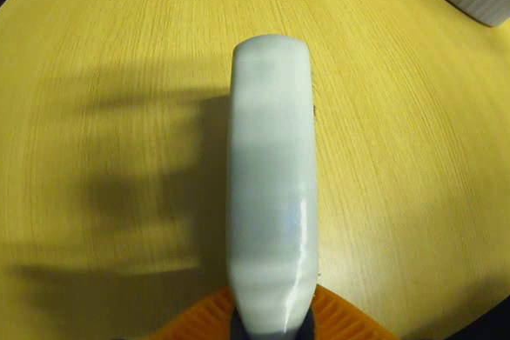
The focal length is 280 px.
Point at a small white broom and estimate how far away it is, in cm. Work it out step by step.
Position in the image: (272, 180)
Opposite edges: (227, 250), (318, 250)
Size in pixels = 318 − 227 = 91 px
Physical size ≈ 3.3 cm
Depth = focal length × physical size / size in pixels = 280 × 3.3 / 91 = 10.2 cm
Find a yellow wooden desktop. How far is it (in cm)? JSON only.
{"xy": [424, 128], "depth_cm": 22.2}
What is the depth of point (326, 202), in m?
0.190
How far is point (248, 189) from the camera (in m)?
0.099
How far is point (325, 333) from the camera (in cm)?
8.3
